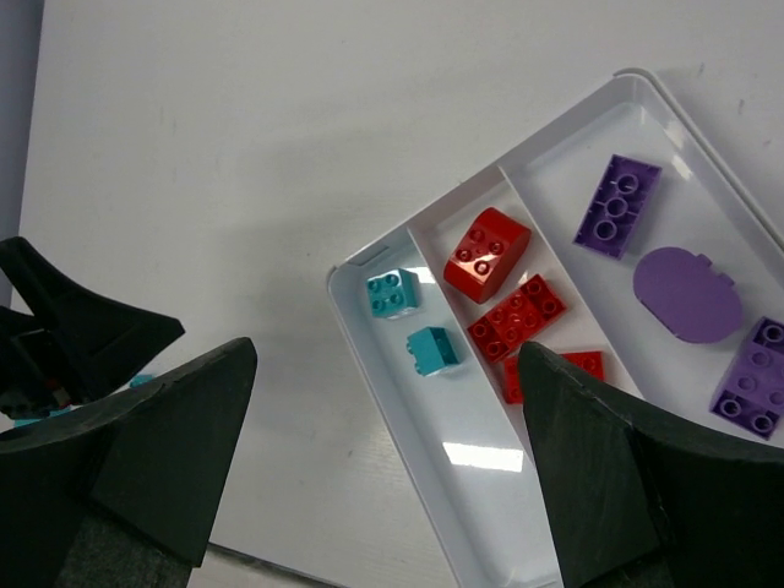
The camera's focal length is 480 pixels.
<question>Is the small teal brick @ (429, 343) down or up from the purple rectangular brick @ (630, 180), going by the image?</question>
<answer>down</answer>
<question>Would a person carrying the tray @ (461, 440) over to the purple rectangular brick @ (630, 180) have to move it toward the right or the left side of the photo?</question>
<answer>right</answer>
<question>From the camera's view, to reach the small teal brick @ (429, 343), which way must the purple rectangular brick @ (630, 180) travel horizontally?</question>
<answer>left</answer>
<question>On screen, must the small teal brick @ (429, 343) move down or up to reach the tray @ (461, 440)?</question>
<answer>down</answer>
